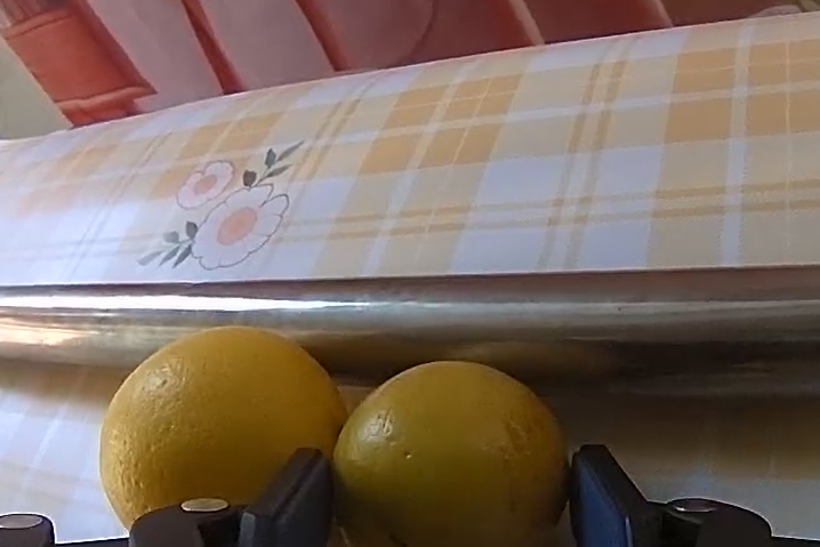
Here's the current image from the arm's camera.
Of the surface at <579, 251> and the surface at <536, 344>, the surface at <536, 344> is higher.
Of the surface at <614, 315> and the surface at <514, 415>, the surface at <614, 315> is lower.
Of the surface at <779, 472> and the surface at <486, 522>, the surface at <779, 472> is lower.
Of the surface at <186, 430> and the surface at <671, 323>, the surface at <186, 430> is higher.
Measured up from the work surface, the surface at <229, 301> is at 1.0 inches.
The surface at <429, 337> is 0.9 inches above the work surface.
